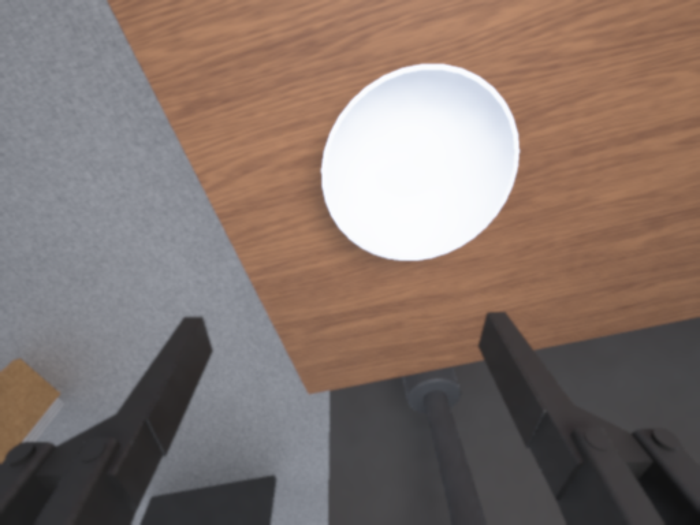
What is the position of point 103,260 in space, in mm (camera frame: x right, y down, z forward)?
(-897, -7, 1215)

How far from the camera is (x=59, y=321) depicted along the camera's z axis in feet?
4.454

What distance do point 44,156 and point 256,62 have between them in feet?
3.631

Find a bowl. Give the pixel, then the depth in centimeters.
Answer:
[420, 162], 36.2 centimeters

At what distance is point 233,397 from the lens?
1650mm

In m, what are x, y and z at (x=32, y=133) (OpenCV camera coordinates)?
(-0.933, -0.379, 0.981)

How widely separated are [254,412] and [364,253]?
1.596 m

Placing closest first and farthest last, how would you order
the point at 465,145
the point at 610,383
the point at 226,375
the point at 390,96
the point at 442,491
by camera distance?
the point at 390,96, the point at 465,145, the point at 442,491, the point at 610,383, the point at 226,375

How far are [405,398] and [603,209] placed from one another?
0.495m

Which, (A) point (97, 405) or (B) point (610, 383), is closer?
(B) point (610, 383)

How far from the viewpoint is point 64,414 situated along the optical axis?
1.672 m

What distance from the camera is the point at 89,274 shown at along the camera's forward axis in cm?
124.3

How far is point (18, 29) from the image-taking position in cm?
85.1

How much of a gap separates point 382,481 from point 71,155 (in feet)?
4.027

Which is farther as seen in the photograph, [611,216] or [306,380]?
[306,380]

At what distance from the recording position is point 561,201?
1.306 ft

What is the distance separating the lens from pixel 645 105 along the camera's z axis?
1.131 feet

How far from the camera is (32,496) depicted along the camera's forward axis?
0.068m
